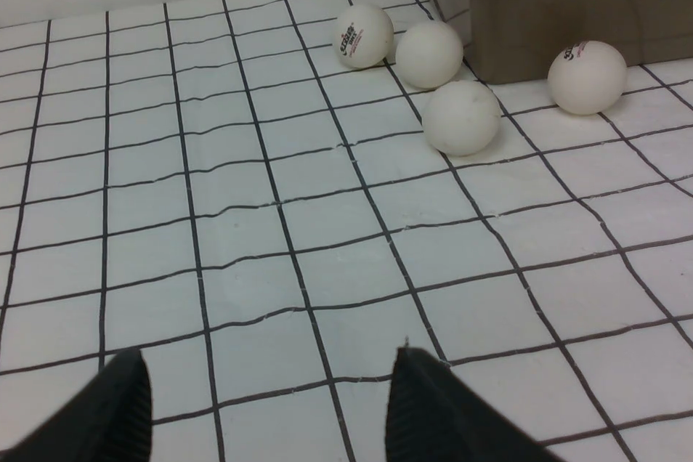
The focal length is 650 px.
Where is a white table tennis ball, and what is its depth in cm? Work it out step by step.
Pixel: (589, 65)
Edges: (577, 45), (599, 111)
Apparent size = sqrt((599 - 577)^2 + (111 - 45)^2) = 70 px
Actual size: about 3.9 cm
Distance from the camera = focal length * actual size / apparent size = 650 * 3.9 / 70 = 36.2 cm
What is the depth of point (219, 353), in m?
0.285
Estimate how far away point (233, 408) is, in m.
0.264
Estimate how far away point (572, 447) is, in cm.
23.8
